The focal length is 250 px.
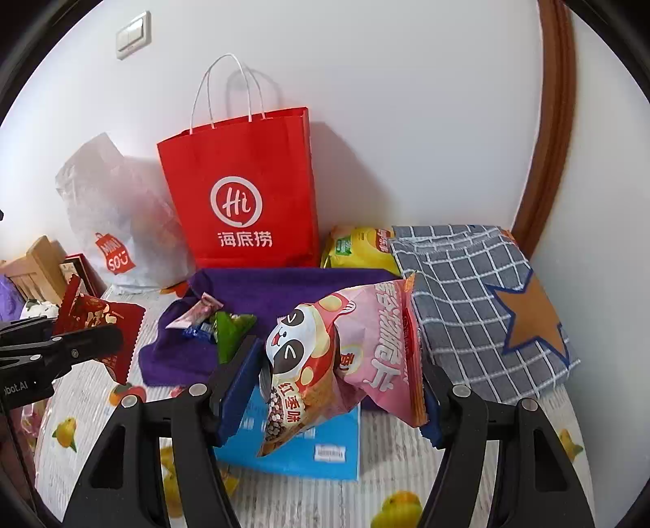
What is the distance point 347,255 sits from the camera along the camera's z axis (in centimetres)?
41.2

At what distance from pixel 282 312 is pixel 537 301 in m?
0.41

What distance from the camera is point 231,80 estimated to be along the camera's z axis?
28.6 centimetres

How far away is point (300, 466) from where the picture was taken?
0.536 ft

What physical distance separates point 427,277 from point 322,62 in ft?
1.22

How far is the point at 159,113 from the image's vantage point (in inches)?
11.87

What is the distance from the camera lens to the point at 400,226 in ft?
1.43

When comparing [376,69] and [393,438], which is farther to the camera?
[376,69]

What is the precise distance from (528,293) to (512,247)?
0.306 feet

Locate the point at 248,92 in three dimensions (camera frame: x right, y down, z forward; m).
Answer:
(-0.131, -0.296, 0.306)

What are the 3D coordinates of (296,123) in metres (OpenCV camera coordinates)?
(-0.039, -0.179, 0.250)

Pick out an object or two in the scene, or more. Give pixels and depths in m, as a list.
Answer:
- purple cloth [284, 288]: 0.404 m
- blue tissue pack [309, 443]: 0.178 m
- yellow chip bag [358, 248]: 0.419 m
- star [534, 317]: 0.290 m
- pink panda snack bag [345, 358]: 0.089 m

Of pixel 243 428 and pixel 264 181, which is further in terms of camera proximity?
pixel 264 181

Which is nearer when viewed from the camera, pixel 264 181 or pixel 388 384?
pixel 388 384

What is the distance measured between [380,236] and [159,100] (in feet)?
1.62

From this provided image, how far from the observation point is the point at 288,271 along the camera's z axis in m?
0.40

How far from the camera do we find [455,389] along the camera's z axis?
0.07 m

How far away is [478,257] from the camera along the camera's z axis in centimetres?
38.2
